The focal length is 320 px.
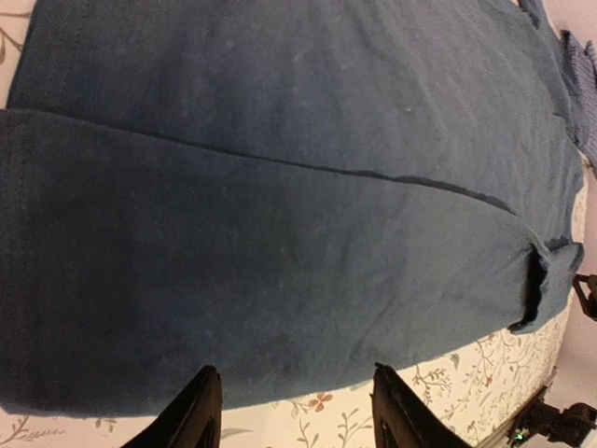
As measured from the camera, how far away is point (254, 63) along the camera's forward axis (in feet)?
0.400

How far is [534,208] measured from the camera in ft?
0.958

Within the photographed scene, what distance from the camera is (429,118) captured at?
0.180 m

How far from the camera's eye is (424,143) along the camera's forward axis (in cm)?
17.9

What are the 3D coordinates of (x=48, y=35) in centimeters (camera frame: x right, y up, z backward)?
(-9.2, 6.9, -7.9)

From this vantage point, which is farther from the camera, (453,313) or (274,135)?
(453,313)

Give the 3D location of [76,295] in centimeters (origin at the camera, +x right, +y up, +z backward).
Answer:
(-8.0, -2.8, -9.5)

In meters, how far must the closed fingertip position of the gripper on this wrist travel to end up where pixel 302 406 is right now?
0.075

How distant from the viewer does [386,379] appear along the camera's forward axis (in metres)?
0.081

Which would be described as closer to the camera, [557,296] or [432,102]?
[432,102]

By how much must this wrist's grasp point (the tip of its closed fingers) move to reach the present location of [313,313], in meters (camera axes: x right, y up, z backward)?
(0.008, 0.007, -0.054)

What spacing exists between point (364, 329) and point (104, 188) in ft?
0.474

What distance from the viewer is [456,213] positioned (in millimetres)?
202

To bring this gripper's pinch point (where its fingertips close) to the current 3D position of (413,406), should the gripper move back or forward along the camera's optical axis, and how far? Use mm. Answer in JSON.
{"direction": "back", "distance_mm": 27}

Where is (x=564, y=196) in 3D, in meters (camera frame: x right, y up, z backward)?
(0.428, 0.037, -0.380)

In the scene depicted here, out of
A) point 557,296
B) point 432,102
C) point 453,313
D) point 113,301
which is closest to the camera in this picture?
point 113,301

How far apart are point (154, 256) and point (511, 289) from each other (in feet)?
1.061

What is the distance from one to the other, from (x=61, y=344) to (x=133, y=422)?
4.7 cm

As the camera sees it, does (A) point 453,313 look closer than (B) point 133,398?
No

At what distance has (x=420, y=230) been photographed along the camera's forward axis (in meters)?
0.182

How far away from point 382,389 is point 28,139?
142 mm

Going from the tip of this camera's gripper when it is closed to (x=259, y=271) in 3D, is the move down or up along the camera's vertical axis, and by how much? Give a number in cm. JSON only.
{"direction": "up", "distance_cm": 3.0}

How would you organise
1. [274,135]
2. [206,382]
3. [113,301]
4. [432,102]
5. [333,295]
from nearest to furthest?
[206,382] < [113,301] < [274,135] < [333,295] < [432,102]

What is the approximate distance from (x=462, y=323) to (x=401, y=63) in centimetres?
19.9

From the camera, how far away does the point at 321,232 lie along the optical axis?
0.146 meters

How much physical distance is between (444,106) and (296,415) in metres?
0.210

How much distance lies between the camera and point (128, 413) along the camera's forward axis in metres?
0.106
